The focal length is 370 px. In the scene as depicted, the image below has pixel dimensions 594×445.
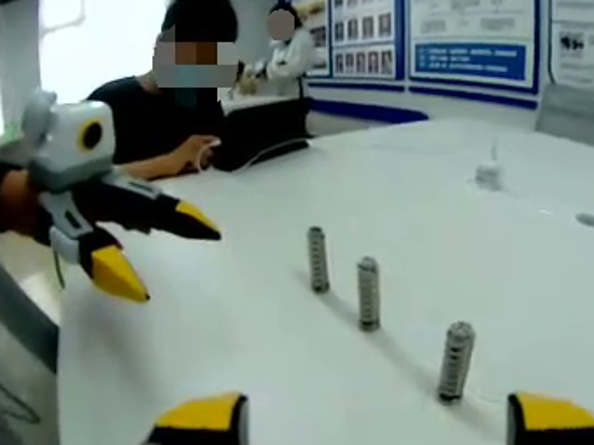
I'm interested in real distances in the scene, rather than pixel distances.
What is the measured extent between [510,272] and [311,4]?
14.473ft

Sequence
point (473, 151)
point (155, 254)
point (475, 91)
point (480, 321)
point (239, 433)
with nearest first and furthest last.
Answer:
point (239, 433) → point (480, 321) → point (155, 254) → point (473, 151) → point (475, 91)

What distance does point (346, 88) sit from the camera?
370.1 cm

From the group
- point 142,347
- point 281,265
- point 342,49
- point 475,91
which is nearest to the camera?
point 142,347

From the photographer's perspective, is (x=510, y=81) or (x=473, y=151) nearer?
(x=473, y=151)

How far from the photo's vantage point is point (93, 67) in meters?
3.760

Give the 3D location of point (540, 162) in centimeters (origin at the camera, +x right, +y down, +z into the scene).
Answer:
(49.4, -13.0, 63.1)

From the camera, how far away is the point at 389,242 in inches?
15.22

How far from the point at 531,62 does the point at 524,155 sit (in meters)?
1.708

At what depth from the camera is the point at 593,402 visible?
15.3 cm

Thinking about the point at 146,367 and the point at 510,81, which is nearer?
the point at 146,367

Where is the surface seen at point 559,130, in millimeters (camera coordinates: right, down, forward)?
(1384, -515, 1568)

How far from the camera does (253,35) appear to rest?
459.1 cm

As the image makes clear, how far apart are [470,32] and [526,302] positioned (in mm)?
2563

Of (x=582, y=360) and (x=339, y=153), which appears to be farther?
(x=339, y=153)

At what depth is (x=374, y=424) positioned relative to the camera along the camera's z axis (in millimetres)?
186

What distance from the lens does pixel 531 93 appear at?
1889 mm

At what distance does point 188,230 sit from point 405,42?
303.1cm

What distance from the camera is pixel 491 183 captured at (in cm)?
48.5

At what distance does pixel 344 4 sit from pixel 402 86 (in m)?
1.216

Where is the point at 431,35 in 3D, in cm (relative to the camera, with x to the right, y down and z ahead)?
(98.3, -147.5, 247.1)

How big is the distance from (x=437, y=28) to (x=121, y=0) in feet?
12.351

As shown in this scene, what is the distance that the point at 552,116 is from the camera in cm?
159.9
